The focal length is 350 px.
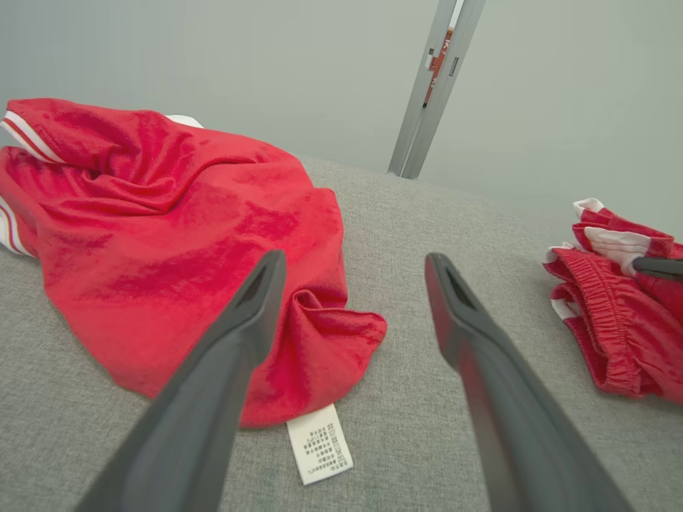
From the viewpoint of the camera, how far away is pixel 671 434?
22.3 cm

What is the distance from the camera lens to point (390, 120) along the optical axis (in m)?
0.74

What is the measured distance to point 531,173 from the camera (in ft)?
2.62

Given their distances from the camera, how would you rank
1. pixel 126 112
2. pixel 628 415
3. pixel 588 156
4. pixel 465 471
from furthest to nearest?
pixel 588 156
pixel 126 112
pixel 628 415
pixel 465 471

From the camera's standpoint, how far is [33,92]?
699 millimetres

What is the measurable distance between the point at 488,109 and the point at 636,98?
309 mm

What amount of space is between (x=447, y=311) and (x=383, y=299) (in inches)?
6.89

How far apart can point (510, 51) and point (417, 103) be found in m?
0.20

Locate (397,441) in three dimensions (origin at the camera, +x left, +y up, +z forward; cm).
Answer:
(-3.0, -10.0, 18.8)

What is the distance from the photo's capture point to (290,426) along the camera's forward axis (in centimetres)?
18.1

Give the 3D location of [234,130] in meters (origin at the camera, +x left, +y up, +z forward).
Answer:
(0.233, 0.274, 0.753)

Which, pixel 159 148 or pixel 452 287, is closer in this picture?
pixel 452 287

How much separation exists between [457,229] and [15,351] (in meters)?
0.36

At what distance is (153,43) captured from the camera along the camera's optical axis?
25.43 inches

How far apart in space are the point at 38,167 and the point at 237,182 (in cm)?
15.8

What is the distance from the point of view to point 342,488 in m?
0.17

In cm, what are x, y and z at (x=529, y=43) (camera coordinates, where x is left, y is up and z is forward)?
(-35.9, 40.7, 63.8)

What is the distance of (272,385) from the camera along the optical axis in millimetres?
175

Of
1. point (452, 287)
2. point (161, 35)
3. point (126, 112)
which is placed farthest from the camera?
point (161, 35)

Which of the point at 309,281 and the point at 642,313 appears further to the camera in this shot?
the point at 642,313

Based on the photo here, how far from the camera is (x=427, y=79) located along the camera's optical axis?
0.69 m

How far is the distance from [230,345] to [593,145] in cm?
93.9

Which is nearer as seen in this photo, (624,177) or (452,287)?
(452,287)
